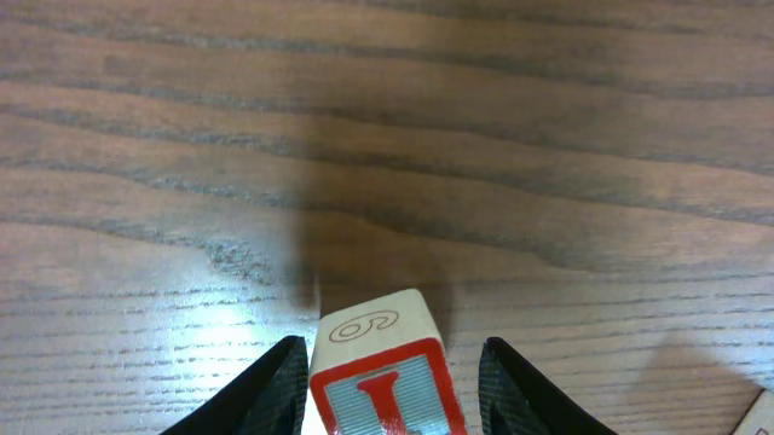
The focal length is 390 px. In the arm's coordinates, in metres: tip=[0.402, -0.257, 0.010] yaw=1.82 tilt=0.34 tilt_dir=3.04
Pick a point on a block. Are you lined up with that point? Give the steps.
Block: pixel (380, 381)
Spot straight below the gripper: (386, 356)
Offset right in the picture ≈ -0.003 m
Offset up in the picture ≈ 0.001 m
Picture right, in the arm's axes = (cos(yaw), sin(yaw)) = (cos(1.82), sin(1.82)) = (-0.247, 0.969)
Picture up, in the arm's axes = (-sin(yaw), cos(yaw)) = (-0.969, -0.247)
Move = offset right × picture right + offset up × picture up = -0.003 × (-0.247, 0.969) + 0.001 × (-0.969, -0.247) = (0.000, -0.003) m
Target = tip + move = (0.402, -0.257) + (0.000, -0.003) = (0.402, -0.260) m
Distance to move = √(0.000² + (-0.003)²) = 0.003 m
Lined up (within 0.02 m)? 0.003 < 0.02, so yes
